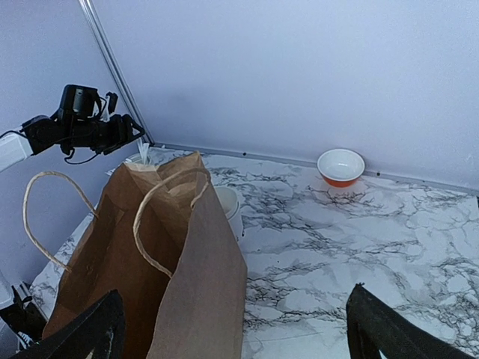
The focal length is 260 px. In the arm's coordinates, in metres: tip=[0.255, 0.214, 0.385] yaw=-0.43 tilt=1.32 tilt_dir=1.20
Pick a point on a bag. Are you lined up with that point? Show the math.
Bag: at (185, 317)
Going straight down, the gripper lands: below the picture
Offset right in the picture ≈ -0.069 m
Offset up in the picture ≈ 0.032 m
Picture right, in the arm's axes = (cos(yaw), sin(yaw)) = (cos(-0.43), sin(-0.43)) = (0.909, -0.417)
Picture up, in the arm's axes = (-sin(yaw), cos(yaw)) = (0.417, 0.909)
Move = offset right × picture right + offset up × picture up = -0.069 × (0.909, -0.417) + 0.032 × (0.417, 0.909) = (-0.049, 0.058) m
Goal = tip + move = (0.255, 0.214) + (-0.049, 0.058) = (0.206, 0.272) m
Length of the move = √((-0.049)² + 0.058²) = 0.076 m
Lined up (within 0.02 m)? 0.076 ≥ 0.02, so no
